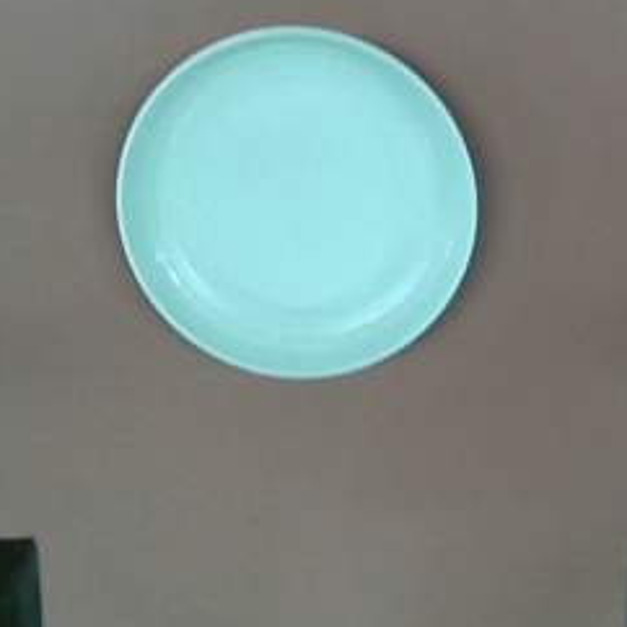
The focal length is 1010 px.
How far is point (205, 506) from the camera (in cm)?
62.9
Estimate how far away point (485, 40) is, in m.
0.553
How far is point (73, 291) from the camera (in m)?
0.595
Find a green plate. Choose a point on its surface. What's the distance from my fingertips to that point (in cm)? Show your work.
Where the fingertips would meet: pixel (344, 568), depth ≈ 16.4 cm
Green plate: pixel (299, 205), depth ≈ 57.3 cm
Ahead = object depth - fingertip depth = 57.3 - 16.4 = 40.9 cm
Right of the fingertips ≈ -5.3 cm
Down from the fingertips ≈ -5.8 cm
Total distance = √(ahead² + right² + down²) = √(40.9² + (-5.3)² + (-5.8)²) = 41.6 cm
